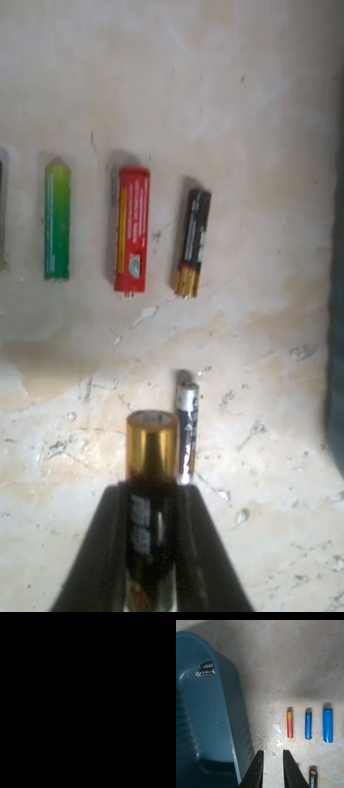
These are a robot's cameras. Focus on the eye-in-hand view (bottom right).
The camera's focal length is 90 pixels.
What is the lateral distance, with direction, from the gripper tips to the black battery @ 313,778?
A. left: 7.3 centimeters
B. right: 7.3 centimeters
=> B
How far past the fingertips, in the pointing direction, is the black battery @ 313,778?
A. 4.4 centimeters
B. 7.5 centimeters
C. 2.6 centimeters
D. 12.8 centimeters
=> C
